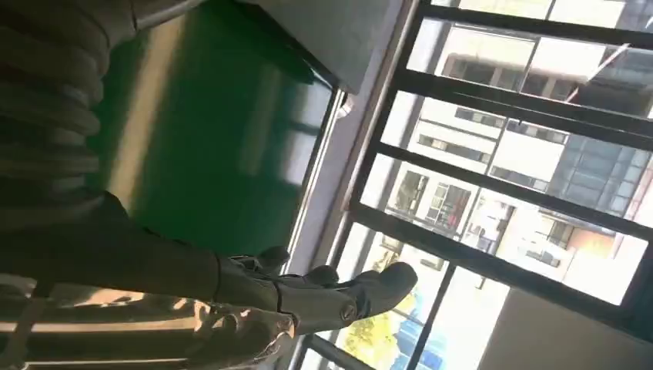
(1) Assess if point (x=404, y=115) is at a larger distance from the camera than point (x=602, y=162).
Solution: yes
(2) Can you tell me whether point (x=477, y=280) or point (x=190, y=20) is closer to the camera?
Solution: point (x=190, y=20)
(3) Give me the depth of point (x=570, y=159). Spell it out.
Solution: two hundred seventeen centimetres
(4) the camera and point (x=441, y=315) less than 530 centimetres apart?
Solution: yes
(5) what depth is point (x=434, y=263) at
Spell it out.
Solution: two hundred thirty-three centimetres
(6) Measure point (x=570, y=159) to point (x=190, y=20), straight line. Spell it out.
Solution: two hundred fifty-one centimetres
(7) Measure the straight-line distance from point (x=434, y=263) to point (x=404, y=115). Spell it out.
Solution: one hundred sixteen centimetres
